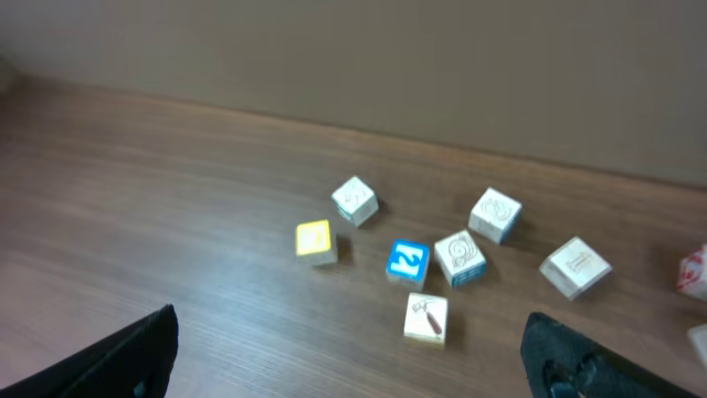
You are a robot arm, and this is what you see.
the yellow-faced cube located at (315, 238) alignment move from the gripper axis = Left: 0.031 m, down: 0.091 m
